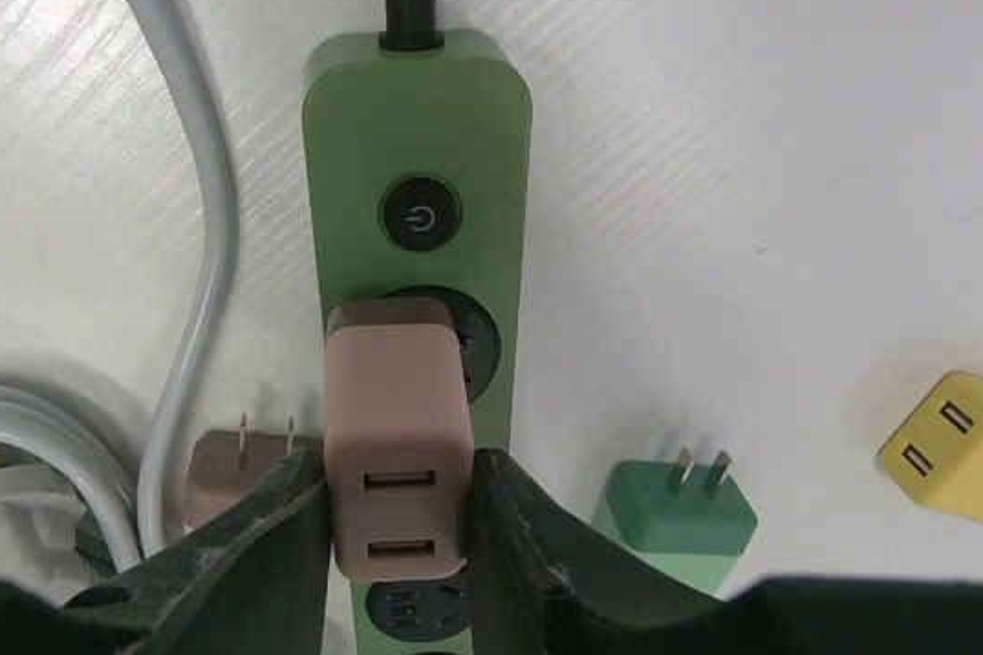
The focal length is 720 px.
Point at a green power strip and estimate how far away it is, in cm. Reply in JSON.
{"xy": [416, 132], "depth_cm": 13.8}
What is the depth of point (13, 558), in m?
0.170
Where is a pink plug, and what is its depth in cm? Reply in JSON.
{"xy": [399, 434], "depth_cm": 12.4}
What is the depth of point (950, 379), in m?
0.224
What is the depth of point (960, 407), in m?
0.221
